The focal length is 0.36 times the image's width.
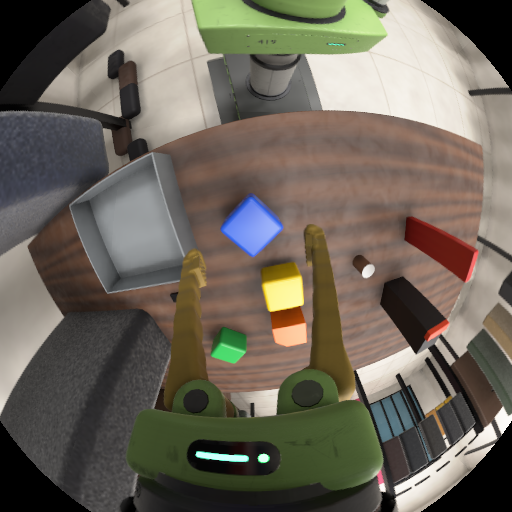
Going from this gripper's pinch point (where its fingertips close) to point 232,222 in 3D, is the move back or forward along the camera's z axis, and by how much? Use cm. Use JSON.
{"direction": "forward", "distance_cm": 4.6}

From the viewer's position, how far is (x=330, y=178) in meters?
0.241

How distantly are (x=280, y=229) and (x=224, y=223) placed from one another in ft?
0.229

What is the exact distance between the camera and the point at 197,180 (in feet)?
0.791

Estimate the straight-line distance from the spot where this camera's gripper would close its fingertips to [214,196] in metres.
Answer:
0.125

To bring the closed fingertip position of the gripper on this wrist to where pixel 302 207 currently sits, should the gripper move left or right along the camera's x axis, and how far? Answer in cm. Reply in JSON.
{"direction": "right", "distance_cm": 7.2}

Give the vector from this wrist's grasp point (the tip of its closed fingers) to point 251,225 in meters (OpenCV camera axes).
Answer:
(-0.003, -0.029, 0.048)

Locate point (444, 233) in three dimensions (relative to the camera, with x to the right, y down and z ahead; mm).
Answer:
(295, -35, 176)

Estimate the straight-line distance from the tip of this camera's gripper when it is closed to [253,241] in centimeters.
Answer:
5.8

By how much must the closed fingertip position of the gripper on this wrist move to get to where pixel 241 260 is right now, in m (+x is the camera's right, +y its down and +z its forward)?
(-0.021, 0.015, 0.124)

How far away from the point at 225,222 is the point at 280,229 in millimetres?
69

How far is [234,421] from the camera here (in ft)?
0.093

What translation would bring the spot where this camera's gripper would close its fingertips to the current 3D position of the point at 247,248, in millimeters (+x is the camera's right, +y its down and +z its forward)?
(-8, -2, 61)

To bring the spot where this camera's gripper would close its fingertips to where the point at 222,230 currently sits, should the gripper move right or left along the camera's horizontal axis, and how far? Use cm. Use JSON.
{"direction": "left", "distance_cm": 3.9}

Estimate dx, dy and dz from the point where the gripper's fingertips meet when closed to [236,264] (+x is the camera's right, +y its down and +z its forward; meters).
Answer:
(-0.029, 0.022, 0.127)

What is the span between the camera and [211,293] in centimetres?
32.6

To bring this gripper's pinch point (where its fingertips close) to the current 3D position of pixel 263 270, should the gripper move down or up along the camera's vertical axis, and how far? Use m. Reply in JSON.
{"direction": "down", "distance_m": 0.031}

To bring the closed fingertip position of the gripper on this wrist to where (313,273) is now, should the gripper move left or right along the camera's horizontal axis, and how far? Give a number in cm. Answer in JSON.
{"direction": "right", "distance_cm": 3.6}

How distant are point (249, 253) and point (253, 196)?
73mm

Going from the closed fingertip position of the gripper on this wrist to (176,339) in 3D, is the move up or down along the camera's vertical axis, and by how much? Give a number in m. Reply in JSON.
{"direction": "down", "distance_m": 0.047}
